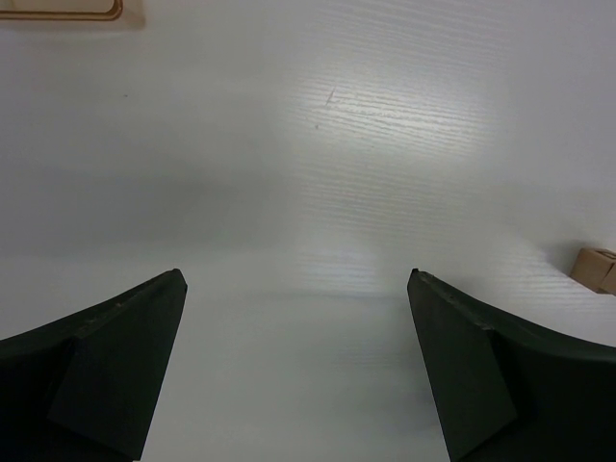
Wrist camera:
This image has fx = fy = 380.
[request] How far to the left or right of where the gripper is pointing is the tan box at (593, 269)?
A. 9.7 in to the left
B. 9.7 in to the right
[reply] B
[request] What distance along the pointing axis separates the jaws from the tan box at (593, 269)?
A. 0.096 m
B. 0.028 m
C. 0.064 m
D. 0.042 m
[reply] A
